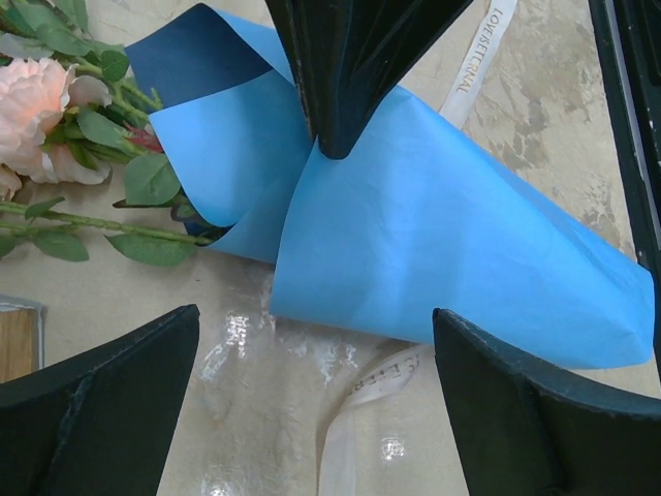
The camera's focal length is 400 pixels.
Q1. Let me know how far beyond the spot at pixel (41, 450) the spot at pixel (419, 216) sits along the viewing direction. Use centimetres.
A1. Approximately 11.5cm.

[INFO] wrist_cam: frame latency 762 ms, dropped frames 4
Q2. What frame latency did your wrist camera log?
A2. 762 ms

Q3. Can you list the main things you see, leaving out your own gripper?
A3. Pink flowers, green leaves, blue paper, pale ribbon

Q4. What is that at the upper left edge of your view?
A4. It is a pale pink flower with green leaves around it.

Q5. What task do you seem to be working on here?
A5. Wrapping flowers in blue paper

